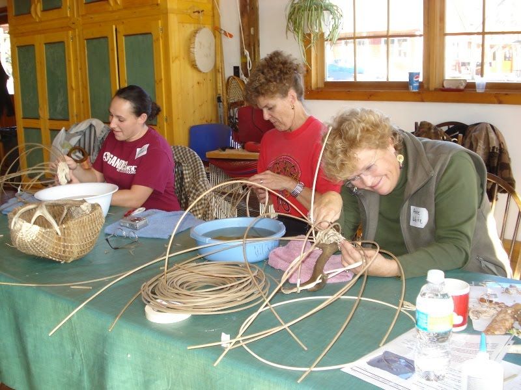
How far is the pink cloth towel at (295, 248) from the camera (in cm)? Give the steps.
Edges: (267, 262), (341, 261)
Physical size ≈ 22.6 cm
Size in pixels = √((341 - 267)² + (262 - 261)²) = 74 px
Focal length ≈ 570 px
Depth = focal length · physical size / size in pixels = 570 · 22.6 / 74 = 174.1 cm
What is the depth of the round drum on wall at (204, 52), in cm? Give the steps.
Edges: (202, 27), (202, 73)
Physical size ≈ 38.3 cm
Size in pixels = 73 - 27 = 46 px
Depth = focal length · physical size / size in pixels = 570 · 38.3 / 46 = 474.6 cm
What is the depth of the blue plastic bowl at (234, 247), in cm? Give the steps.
Edges: (190, 234), (284, 234)
Physical size ≈ 29.3 cm
Size in pixels = 284 - 190 = 94 px
Depth = focal length · physical size / size in pixels = 570 · 29.3 / 94 = 177.7 cm
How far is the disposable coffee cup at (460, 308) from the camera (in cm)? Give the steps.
Edges: (453, 278), (462, 330)
Physical size ≈ 11.9 cm
Size in pixels = √((462 - 453)² + (330 - 278)²) = 53 px
Depth = focal length · physical size / size in pixels = 570 · 11.9 / 53 = 128.0 cm
